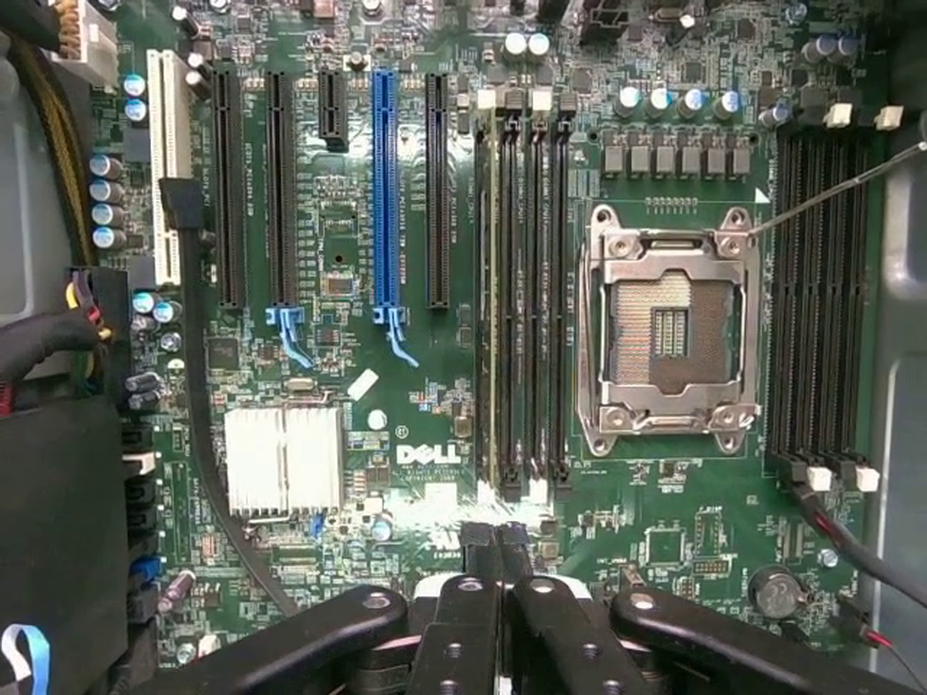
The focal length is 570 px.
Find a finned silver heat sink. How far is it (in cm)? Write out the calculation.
Position in the image: (286, 458)
Edge pixels: (227, 462), (342, 457)
Apparent size = sqrt((342 - 227)^2 + (462 - 457)^2) = 115 px
Physical size ≈ 4.5 cm
Depth = focal length * physical size / apparent size = 570 * 4.5 / 115 = 22.3 cm
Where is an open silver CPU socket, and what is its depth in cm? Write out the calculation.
Position in the image: (665, 333)
Edge pixels: (667, 433), (669, 228)
Apparent size = sqrt((669 - 667)^2 + (433 - 228)^2) = 205 px
Physical size ≈ 8.4 cm
Depth = focal length * physical size / apparent size = 570 * 8.4 / 205 = 23.4 cm
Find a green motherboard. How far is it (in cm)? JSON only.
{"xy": [420, 391], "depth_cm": 23.5}
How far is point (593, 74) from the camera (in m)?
0.228
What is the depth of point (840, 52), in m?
0.226
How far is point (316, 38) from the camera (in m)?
0.223
